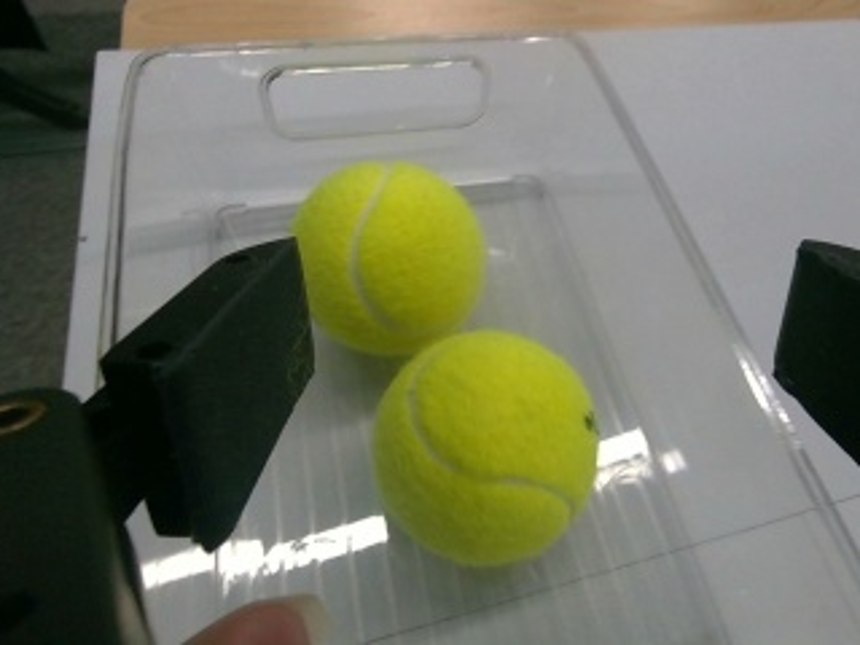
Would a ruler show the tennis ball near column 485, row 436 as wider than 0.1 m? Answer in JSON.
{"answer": false}
